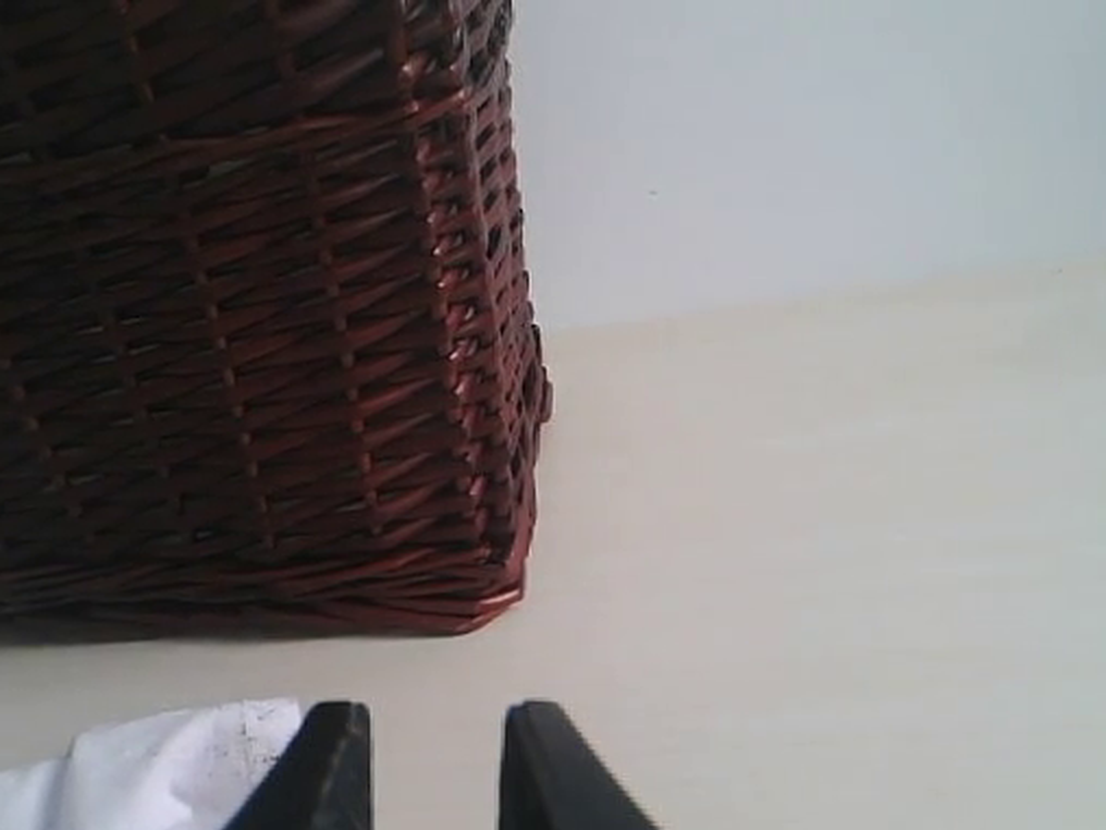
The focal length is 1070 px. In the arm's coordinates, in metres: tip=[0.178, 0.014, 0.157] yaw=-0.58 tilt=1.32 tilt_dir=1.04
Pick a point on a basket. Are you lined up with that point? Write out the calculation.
Basket: pixel (142, 288)
Spot straight below the gripper: below the image
Offset right in the image ≈ -0.106 m
Offset up in the image ≈ 0.255 m
Image right, in the arm's axes = (cos(yaw), sin(yaw)) = (cos(-0.58), sin(-0.58)) = (0.836, -0.548)
Image up, in the arm's axes = (-sin(yaw), cos(yaw)) = (0.548, 0.836)
Move = offset right · image right + offset up · image up = -0.106 · (0.836, -0.548) + 0.255 · (0.548, 0.836) = (0.051, 0.271) m
Goal = tip + move = (0.178, 0.014) + (0.051, 0.271) = (0.229, 0.285) m
Distance to move = √(0.051² + 0.271²) = 0.276 m
Lined up (within 0.02 m)? 0.276 ≥ 0.02, so no
